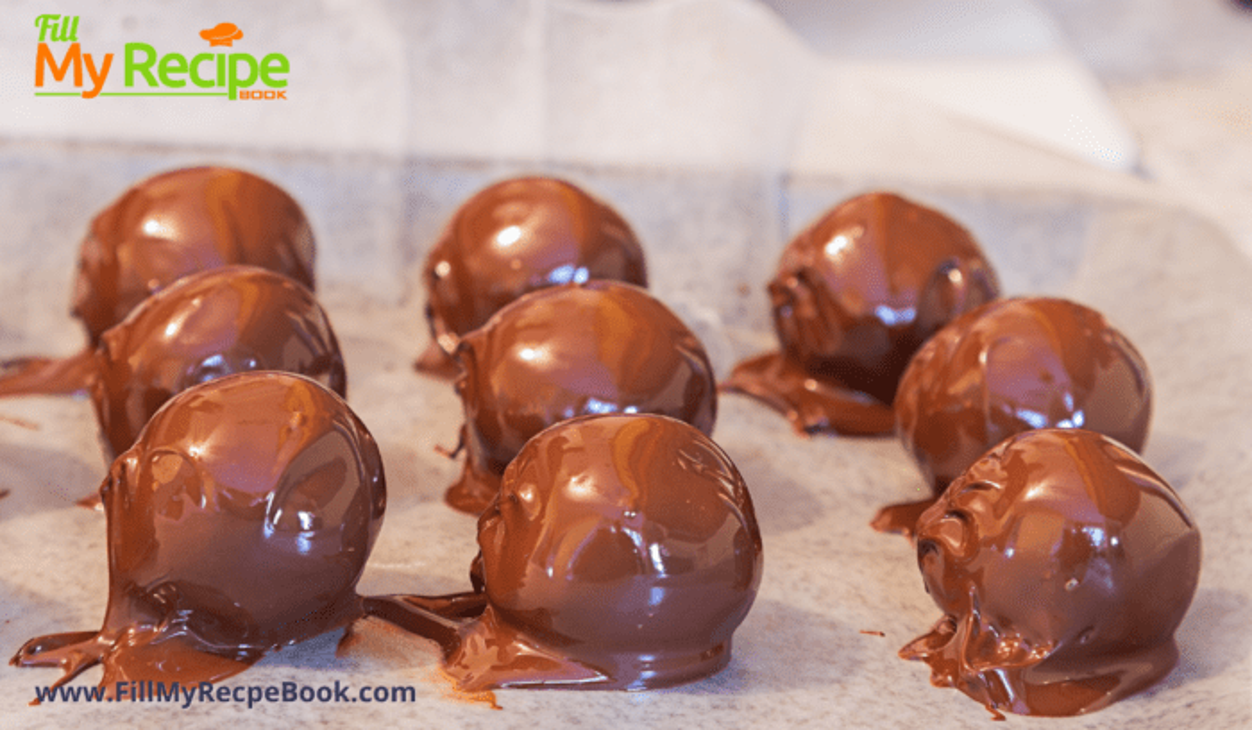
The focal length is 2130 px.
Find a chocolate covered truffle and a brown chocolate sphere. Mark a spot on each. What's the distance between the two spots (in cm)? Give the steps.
Chocolate covered truffle: pixel (605, 562), depth: about 24.0 cm
Brown chocolate sphere: pixel (231, 534), depth: about 24.1 cm
Gap in the image plane: about 4.2 cm
Depth gap = 24.1 - 24.0 = 0.1 cm
Straight-line distance = sqrt(gap in the image plane^2 + depth gap^2) = sqrt(4.2^2 + 0.1^2) = 4.2 cm
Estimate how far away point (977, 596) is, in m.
0.249
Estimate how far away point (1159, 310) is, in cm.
33.3
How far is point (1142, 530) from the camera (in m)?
0.245
